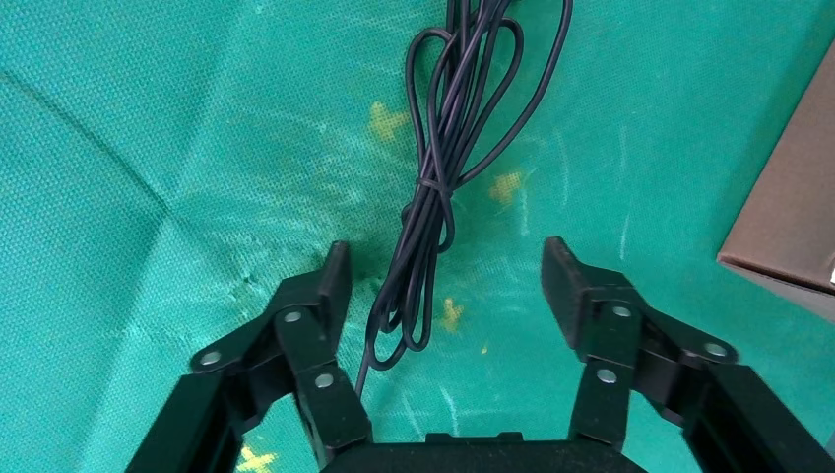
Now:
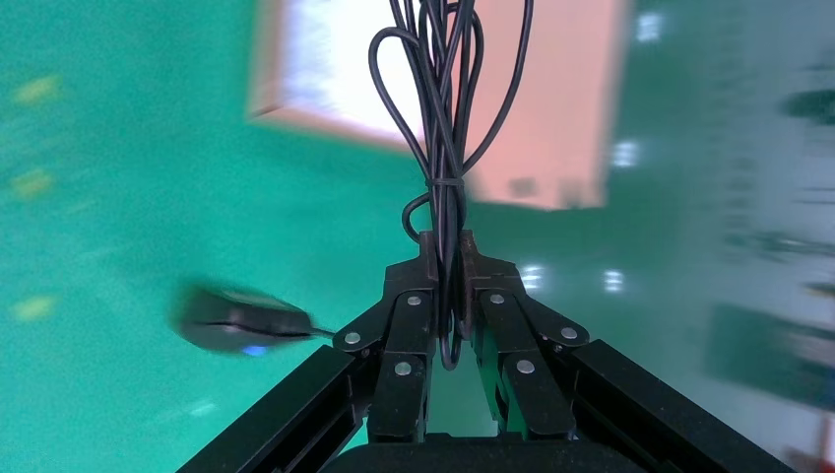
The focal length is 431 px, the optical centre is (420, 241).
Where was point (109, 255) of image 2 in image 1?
[488, 415]
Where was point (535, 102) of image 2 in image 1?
out of view
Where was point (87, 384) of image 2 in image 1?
out of view
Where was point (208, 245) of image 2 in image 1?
hidden
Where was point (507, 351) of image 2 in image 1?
on the gripper
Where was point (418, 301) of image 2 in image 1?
on the gripper
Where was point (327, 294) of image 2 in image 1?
out of view
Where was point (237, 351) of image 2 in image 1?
out of view
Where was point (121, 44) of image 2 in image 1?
[620, 131]
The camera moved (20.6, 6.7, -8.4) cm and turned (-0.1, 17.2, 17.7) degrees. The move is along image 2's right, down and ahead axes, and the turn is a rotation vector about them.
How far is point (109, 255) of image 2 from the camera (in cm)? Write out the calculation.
Match in image 1: (488, 415)
Lens distortion: small
Corrected for the turn = (488, 415) rotated by (0.1, -17.2, -17.7) degrees = (409, 402)
Parallax in x = 409 - 109 = 300 px
Pixels from centre = 409 - 420 = -11 px
Depth = (focal length * move right - pixels from centre * move ahead) / parallax = (431 * 20.6 - (-11) * (-8.4)) / 300 = (8878.6 - 92.4) / 300 = 8786.2 / 300 = 29.3 cm
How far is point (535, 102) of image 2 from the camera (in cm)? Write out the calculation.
Match in image 1: out of view, so can't triangulate
Estimated depth ≈ 51.0 cm
